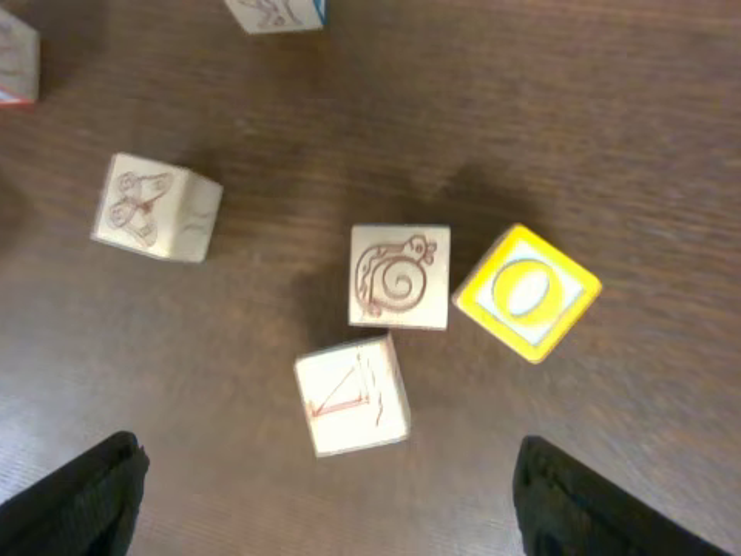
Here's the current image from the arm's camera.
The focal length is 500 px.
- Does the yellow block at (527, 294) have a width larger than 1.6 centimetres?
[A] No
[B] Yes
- B
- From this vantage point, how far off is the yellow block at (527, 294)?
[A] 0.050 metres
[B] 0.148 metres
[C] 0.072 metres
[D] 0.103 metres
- B
